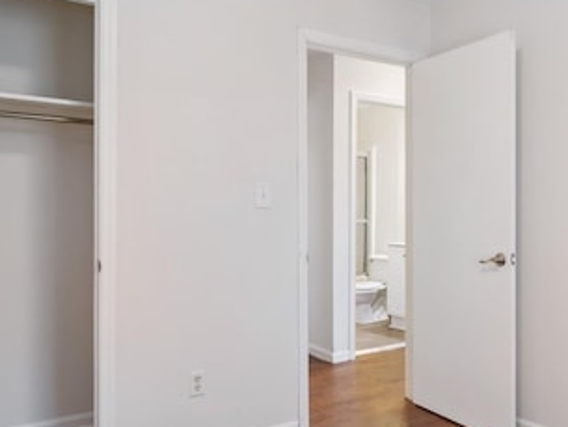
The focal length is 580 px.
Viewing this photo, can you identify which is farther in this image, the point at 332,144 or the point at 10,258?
the point at 332,144

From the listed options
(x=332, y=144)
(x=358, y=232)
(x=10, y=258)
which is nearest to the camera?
(x=10, y=258)

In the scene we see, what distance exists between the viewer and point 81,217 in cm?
316

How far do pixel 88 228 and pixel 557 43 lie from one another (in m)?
2.52

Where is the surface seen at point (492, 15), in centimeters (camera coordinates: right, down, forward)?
(112, -106, 300)

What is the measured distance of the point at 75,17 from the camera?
3133mm

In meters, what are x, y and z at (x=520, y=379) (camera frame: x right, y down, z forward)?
(1.20, 0.84, 2.85)

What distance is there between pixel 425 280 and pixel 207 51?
1703 mm

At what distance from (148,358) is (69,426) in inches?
33.9

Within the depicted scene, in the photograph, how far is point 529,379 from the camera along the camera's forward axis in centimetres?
279

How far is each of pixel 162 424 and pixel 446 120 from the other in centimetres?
205

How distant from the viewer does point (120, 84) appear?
8.30 feet

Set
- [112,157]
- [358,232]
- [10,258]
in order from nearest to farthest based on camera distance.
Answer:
[112,157] < [10,258] < [358,232]

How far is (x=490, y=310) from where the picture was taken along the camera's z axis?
2.82m

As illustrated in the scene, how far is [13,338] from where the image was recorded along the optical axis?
3028mm

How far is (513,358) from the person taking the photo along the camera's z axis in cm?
271

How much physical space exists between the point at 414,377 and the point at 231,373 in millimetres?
1169

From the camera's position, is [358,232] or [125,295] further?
[358,232]

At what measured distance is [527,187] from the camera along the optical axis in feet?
9.16

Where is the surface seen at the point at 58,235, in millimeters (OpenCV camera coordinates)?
(-1120, 111, 3117)

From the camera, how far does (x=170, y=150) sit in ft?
8.67

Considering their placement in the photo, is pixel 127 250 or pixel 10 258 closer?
pixel 127 250

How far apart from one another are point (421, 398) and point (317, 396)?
2.08ft
